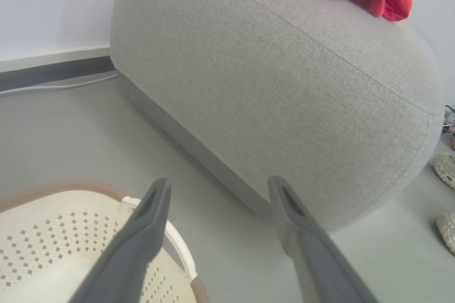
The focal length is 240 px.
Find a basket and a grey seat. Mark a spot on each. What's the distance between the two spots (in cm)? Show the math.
Basket: at (29, 255), depth: about 27.5 cm
Grey seat: at (293, 85), depth: about 28.9 cm
Gap in the image plane: about 37.2 cm
Depth gap = 28.9 - 27.5 = 1.4 cm
Straight-line distance = sqrt(gap in the image plane^2 + depth gap^2) = sqrt(37.2^2 + 1.4^2) = 37.2 cm
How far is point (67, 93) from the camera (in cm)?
53.9
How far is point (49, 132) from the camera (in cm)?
45.5
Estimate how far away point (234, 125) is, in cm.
35.5
